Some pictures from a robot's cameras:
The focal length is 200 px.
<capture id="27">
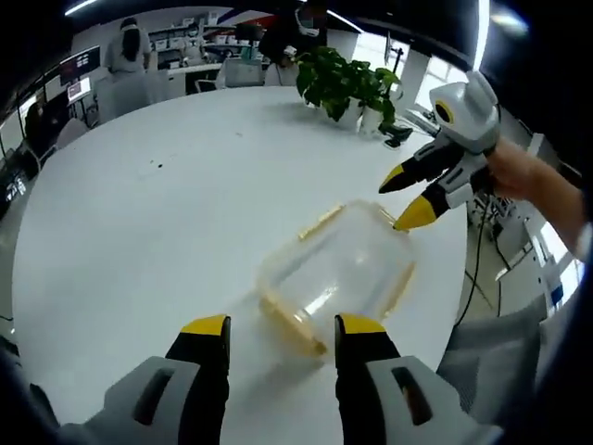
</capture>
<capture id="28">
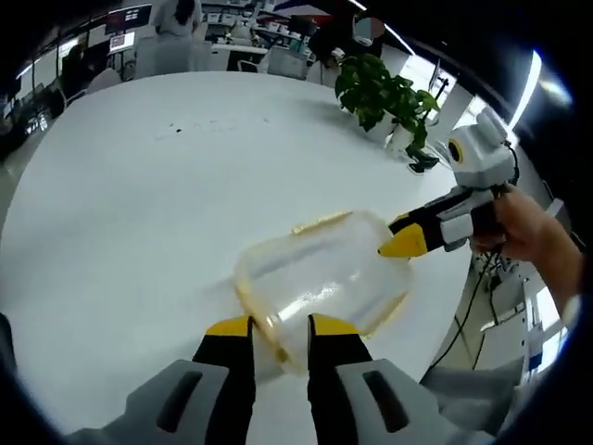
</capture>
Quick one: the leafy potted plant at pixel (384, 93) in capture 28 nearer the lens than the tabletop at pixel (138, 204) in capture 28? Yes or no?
no
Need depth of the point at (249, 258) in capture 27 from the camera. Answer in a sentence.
In camera coordinates, the point at (249, 258) in capture 27 has a depth of 23.6 centimetres.
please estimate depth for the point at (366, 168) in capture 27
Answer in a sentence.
Relative to the camera, the point at (366, 168) in capture 27 sits at a depth of 44.6 centimetres.
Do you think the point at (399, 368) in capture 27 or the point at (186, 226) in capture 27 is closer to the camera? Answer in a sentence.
When the point at (399, 368) in capture 27 and the point at (186, 226) in capture 27 are compared by distance to the camera, the closer is the point at (399, 368) in capture 27.
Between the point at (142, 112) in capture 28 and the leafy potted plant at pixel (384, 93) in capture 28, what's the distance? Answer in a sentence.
As the crow flies, the point at (142, 112) in capture 28 to the leafy potted plant at pixel (384, 93) in capture 28 is 67.2 centimetres.
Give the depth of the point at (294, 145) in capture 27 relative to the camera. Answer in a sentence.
The camera sees the point at (294, 145) in capture 27 at a depth of 45.2 centimetres.
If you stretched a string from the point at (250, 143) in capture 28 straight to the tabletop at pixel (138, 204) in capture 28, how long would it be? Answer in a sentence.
A string stretched from the point at (250, 143) in capture 28 to the tabletop at pixel (138, 204) in capture 28 would measure 23.6 centimetres.
